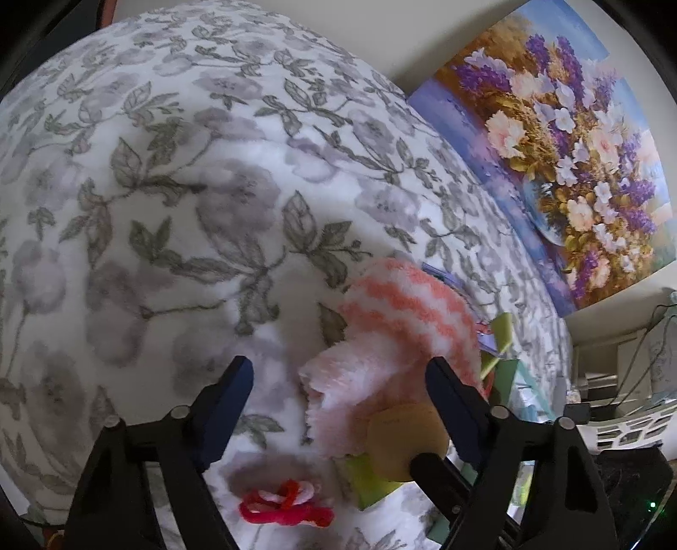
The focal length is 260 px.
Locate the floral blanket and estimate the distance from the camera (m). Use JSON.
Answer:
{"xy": [169, 212], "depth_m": 0.140}

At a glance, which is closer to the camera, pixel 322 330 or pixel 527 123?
pixel 322 330

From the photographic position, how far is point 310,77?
24.5 cm

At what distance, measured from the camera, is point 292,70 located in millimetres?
234

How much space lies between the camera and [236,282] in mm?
154

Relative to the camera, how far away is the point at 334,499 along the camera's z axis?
0.471 feet

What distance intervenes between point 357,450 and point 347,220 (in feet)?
0.56

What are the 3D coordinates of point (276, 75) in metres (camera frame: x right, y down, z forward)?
(-0.071, -0.251, 0.219)

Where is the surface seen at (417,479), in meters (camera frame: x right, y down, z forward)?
(0.043, 0.102, 0.109)

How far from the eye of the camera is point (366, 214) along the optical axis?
0.22m

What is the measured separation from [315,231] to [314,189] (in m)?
0.04

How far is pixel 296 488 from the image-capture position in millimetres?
115

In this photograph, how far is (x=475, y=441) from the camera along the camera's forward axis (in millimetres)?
64

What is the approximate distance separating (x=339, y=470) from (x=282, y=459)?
44 mm

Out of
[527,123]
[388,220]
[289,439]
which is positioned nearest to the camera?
[289,439]

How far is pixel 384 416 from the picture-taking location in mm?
132

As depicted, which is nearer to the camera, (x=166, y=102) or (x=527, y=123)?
(x=166, y=102)

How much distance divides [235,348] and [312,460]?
90 millimetres

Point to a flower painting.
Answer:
[571,161]
